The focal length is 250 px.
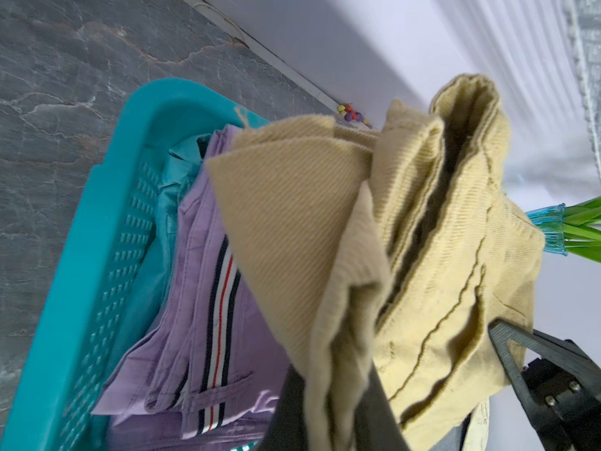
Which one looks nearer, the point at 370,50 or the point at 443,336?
the point at 443,336

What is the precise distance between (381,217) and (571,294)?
0.805m

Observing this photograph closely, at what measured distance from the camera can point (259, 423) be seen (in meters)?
0.220

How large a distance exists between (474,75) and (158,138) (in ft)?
0.575

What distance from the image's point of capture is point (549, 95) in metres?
0.284

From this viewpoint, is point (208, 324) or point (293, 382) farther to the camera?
point (208, 324)

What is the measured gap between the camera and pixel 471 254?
0.128m

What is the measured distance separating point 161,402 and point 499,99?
24.0 cm

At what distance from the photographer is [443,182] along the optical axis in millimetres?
94

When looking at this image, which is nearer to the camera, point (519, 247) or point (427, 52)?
point (519, 247)

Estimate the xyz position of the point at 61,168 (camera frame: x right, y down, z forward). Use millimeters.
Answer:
(-180, -41, 206)

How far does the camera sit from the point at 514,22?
0.730ft

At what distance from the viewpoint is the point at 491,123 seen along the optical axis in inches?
3.53

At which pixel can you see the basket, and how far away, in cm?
(89, 254), 13.2 cm

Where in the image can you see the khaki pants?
(429,234)

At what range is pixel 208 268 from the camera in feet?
0.585

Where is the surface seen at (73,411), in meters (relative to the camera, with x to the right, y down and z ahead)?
(-0.115, 0.088, 0.140)

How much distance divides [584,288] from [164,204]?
0.856m

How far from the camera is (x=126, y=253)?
164 millimetres
